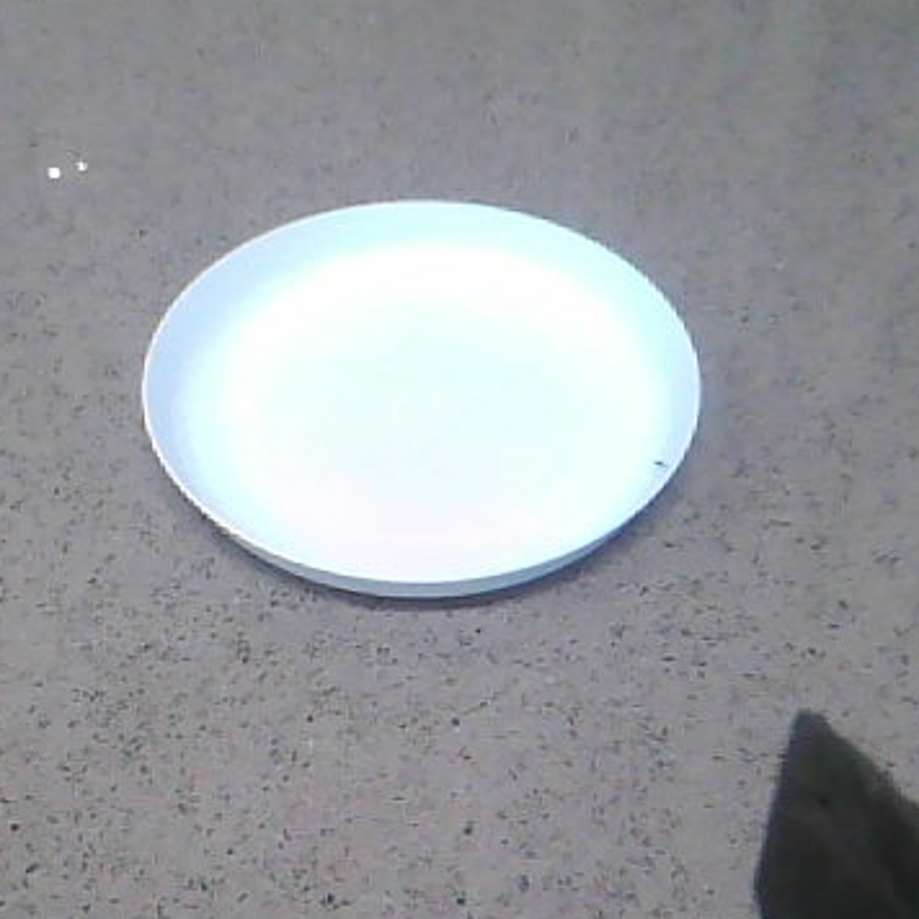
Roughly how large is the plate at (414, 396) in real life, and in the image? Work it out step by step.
Physical size ≈ 18.1 cm
Opposite edges: (145, 400), (698, 400)
Size in the image = 698 - 145 = 553 px
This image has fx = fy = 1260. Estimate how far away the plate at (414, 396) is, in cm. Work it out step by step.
Distance = focal length · physical size / size in the image = 1260 · 18.1 / 553 = 41.2 cm
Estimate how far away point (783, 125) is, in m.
0.548
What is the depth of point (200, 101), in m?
0.574
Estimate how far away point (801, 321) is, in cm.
46.3
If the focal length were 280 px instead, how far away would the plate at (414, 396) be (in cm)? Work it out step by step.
Distance = focal length · physical size / size in the image = 280 · 18.1 / 553 = 9.2 cm
